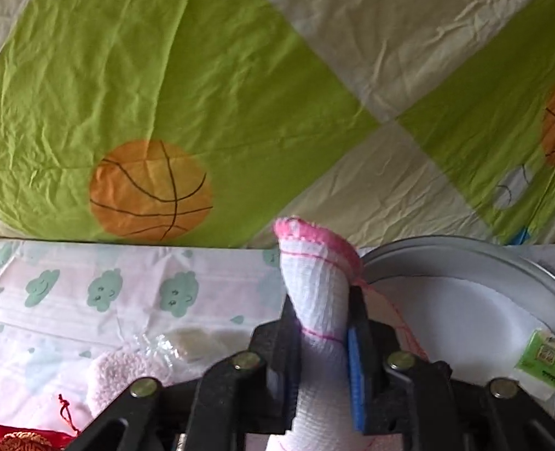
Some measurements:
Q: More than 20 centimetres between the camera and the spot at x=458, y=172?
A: Yes
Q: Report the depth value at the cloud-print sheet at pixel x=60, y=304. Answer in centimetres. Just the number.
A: 31.9
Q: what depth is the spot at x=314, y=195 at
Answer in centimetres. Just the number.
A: 37.9
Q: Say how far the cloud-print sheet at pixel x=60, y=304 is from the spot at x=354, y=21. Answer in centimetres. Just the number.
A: 42.1
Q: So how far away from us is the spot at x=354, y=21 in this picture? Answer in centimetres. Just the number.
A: 24.9
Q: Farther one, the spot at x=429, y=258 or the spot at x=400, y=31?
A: spot at x=429, y=258
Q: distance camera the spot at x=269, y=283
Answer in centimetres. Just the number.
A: 36.9
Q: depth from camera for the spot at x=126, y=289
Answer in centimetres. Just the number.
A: 34.9
